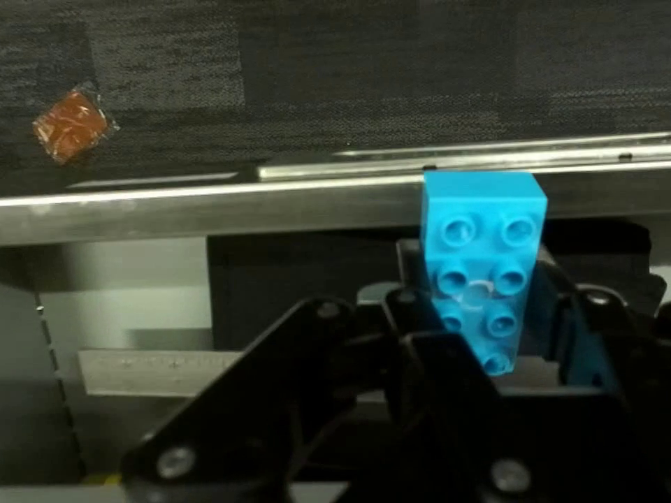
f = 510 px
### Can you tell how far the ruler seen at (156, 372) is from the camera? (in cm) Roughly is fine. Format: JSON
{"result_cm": 27}

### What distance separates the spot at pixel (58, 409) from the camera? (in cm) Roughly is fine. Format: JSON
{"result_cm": 31}

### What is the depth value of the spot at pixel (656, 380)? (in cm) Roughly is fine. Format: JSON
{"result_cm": 8}

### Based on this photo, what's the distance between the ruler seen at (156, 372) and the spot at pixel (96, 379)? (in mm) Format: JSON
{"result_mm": 36}

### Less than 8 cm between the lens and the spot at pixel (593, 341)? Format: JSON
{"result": false}

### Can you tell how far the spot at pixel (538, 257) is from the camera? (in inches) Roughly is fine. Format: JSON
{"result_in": 6}

